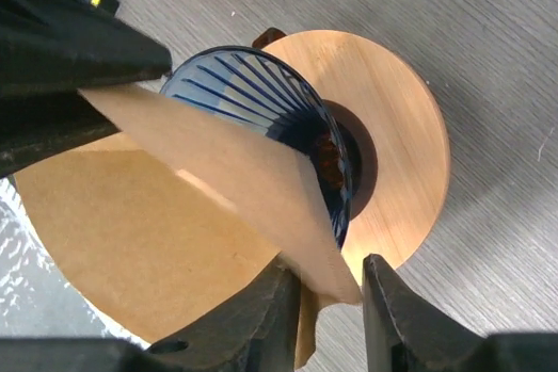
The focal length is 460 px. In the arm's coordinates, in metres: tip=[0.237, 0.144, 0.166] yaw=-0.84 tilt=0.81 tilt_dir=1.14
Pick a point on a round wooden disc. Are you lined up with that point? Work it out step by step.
Round wooden disc: at (362, 78)
Spot straight below the gripper: (385, 228)
Gap right in the picture ~ -0.011 m
Gap up in the picture ~ 0.065 m
Picture right, in the arm's axes = (cos(yaw), sin(yaw)) = (cos(-0.84), sin(-0.84)) = (0.667, -0.745)
Picture up, in the arm's axes = (-sin(yaw), cos(yaw)) = (0.745, 0.667)
Move = gap right * picture right + gap up * picture up = -0.011 * (0.667, -0.745) + 0.065 * (0.745, 0.667) = (0.041, 0.052) m
Goal = tip + move = (0.237, 0.144) + (0.041, 0.052) = (0.278, 0.196) m
Length of the move = sqrt(0.041**2 + 0.052**2) = 0.066 m
Lined up (within 0.02 m)? 0.066 >= 0.02, so no
